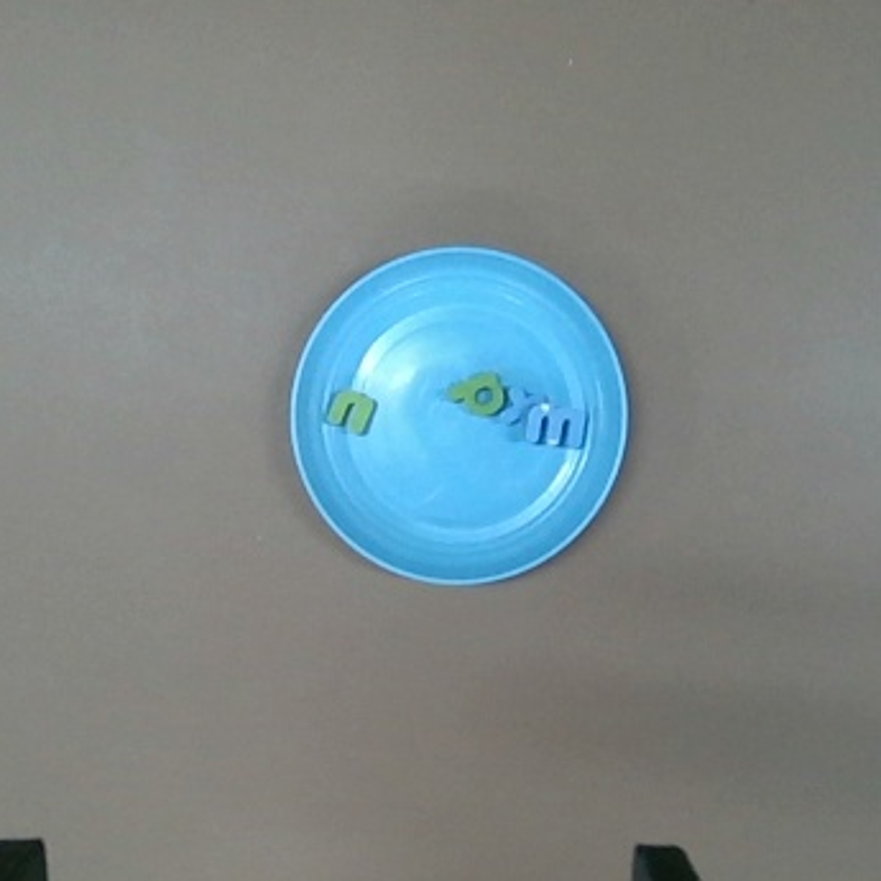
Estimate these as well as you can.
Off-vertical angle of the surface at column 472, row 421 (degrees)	84
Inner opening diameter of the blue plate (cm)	18.8
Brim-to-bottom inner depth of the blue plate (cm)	2.0
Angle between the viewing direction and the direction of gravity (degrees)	2
